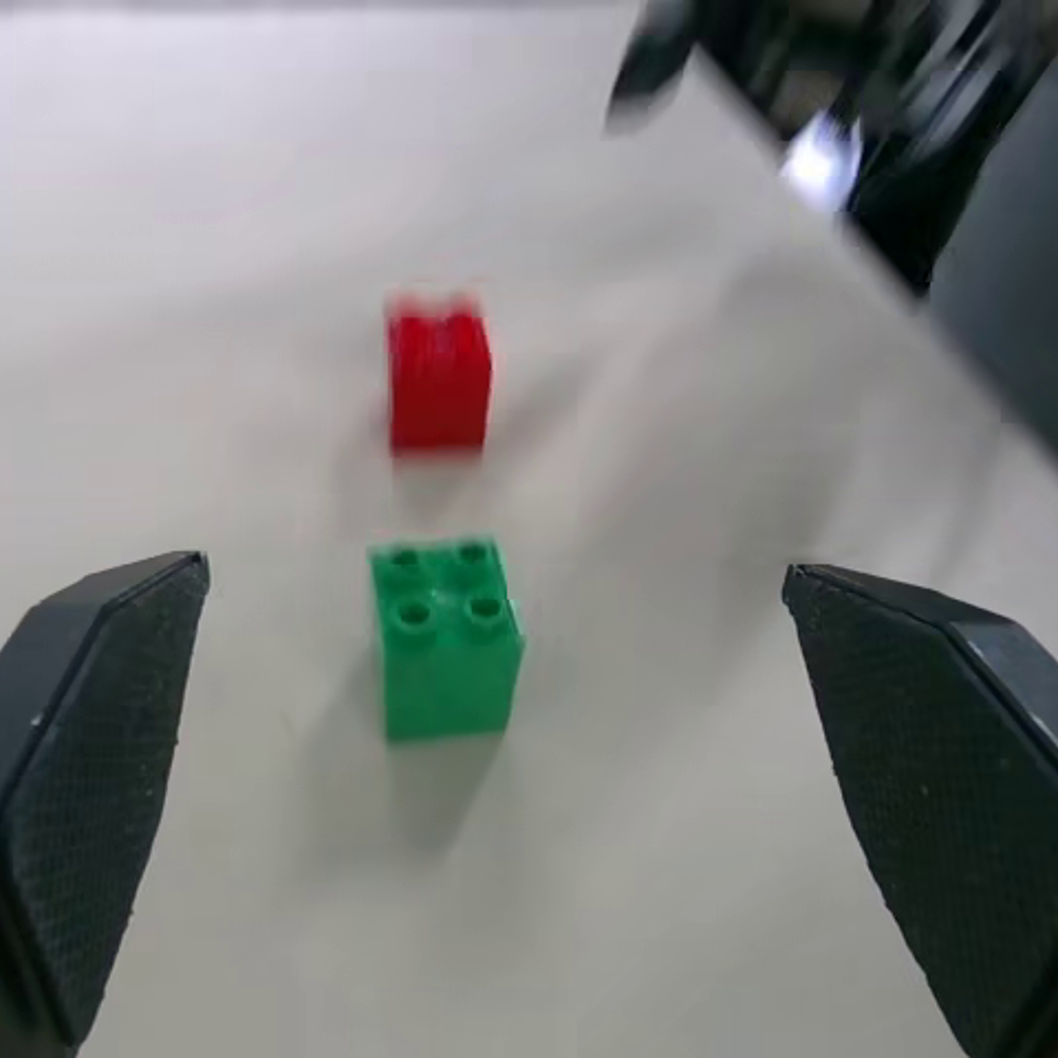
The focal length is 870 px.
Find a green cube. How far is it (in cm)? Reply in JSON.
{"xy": [448, 627], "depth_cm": 18.3}
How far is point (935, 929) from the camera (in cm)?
7.3
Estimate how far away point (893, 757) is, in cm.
8.1
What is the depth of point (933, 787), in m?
0.074
